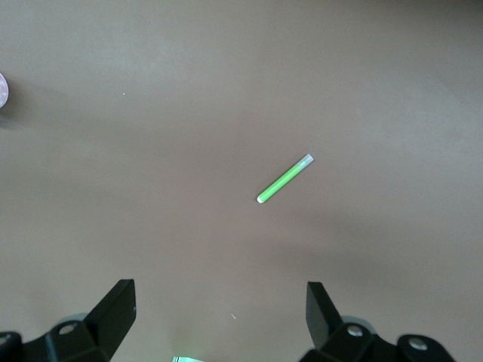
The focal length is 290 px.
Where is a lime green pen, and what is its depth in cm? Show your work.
Location: (304, 162)
Edges: (258, 201), (311, 156)
Size in the image = √((311 − 258)² + (201 − 156)²) = 70 px
True size ≈ 13.4 cm
Depth = focal length × true size / size in the image = 290 × 13.4 / 70 = 55.5 cm
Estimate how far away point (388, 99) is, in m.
0.534
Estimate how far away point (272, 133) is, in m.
0.551
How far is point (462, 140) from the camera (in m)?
0.547
